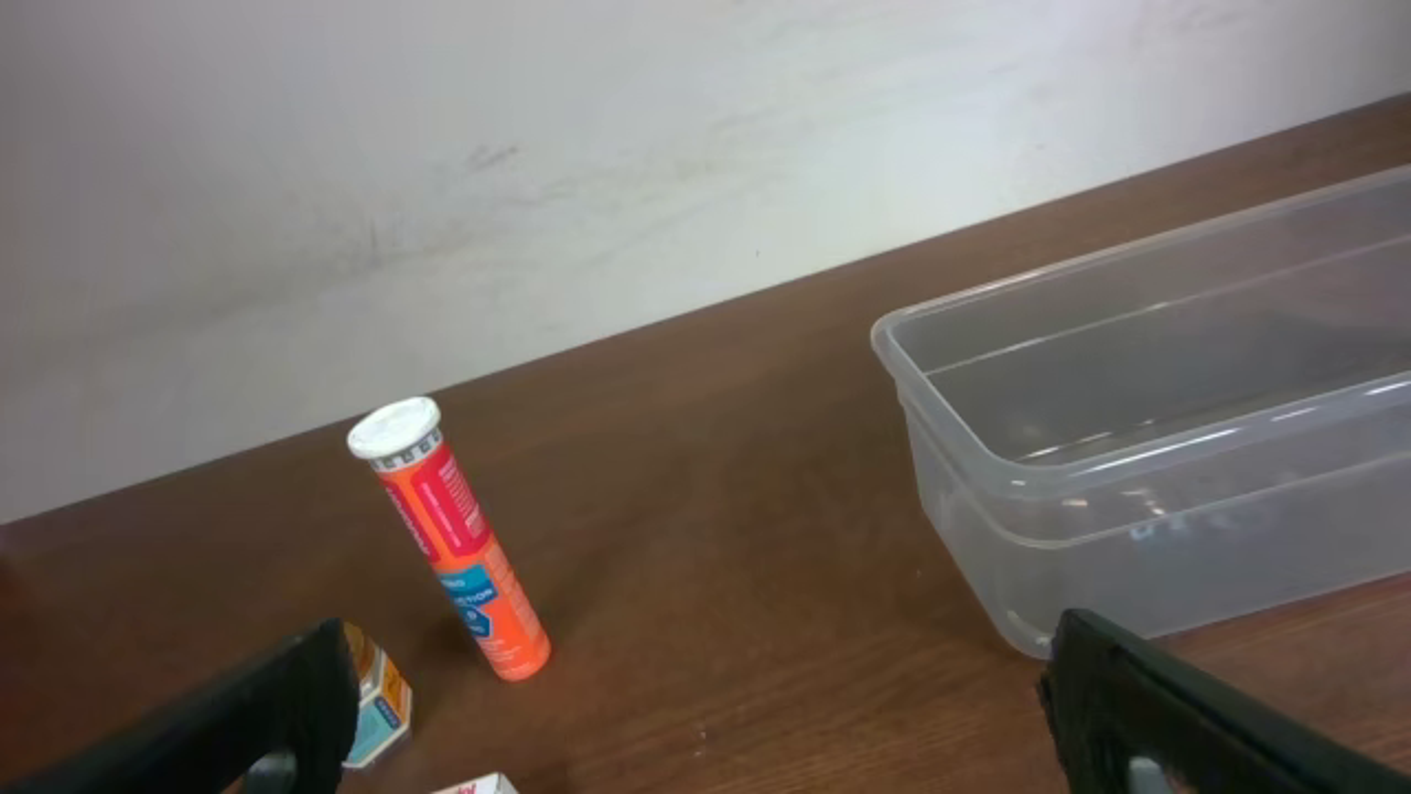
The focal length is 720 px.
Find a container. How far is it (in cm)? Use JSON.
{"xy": [1154, 393], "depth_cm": 34.8}
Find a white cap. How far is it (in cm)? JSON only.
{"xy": [404, 420], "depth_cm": 26.2}
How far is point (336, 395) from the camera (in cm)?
62.1
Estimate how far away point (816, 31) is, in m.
0.550
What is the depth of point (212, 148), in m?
0.519
